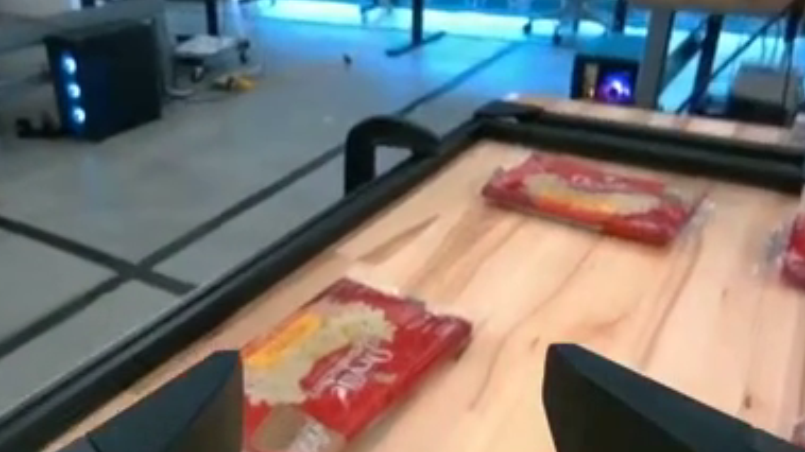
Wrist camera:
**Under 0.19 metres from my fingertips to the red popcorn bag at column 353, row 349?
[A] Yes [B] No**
B

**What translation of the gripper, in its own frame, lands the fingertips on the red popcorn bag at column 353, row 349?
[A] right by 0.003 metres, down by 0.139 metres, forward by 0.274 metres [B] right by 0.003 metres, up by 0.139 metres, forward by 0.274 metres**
A

